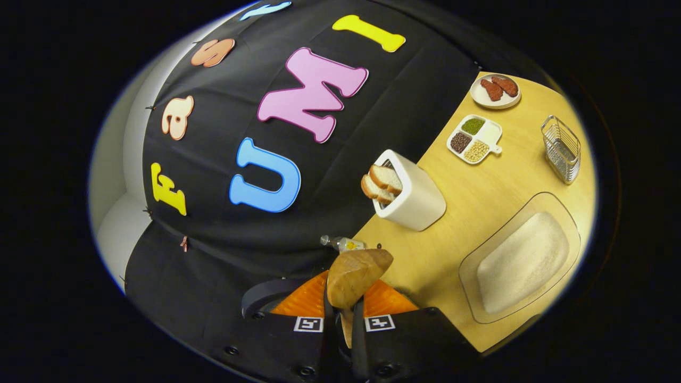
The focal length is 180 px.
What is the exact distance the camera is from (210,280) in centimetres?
61.9

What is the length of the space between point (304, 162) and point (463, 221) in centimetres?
55.9

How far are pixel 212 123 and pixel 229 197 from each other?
36.5 centimetres

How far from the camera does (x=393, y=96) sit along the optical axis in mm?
505

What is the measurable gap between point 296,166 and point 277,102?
0.285 metres

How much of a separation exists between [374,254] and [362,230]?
687mm

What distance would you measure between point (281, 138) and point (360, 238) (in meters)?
0.575

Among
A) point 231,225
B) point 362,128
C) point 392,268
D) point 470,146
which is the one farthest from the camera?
point 231,225

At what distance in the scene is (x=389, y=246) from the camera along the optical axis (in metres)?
0.555

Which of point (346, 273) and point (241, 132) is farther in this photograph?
point (241, 132)

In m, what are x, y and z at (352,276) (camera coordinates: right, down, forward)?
(0.006, 0.051, 0.085)

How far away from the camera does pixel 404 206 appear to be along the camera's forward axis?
0.361 m

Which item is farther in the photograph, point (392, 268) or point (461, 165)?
point (392, 268)

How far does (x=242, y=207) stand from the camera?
0.650 m

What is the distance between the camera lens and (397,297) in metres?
0.086

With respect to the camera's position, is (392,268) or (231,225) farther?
(231,225)

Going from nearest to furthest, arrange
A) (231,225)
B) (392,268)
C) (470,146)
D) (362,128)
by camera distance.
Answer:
(470,146), (392,268), (362,128), (231,225)

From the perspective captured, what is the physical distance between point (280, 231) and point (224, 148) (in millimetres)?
474

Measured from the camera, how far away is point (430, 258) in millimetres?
383

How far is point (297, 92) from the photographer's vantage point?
47.3cm

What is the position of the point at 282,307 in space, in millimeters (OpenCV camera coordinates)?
(-33, 73, 74)

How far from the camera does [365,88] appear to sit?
48.7cm

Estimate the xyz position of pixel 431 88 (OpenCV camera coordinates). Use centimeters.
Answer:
(36.0, -48.4, 48.1)
